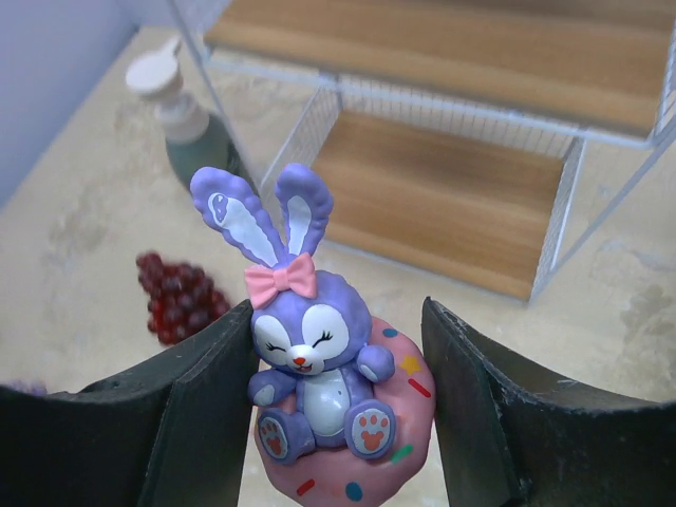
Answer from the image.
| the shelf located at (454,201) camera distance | 48 cm |
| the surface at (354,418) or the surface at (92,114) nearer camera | the surface at (354,418) |
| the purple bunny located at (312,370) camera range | 11 cm |
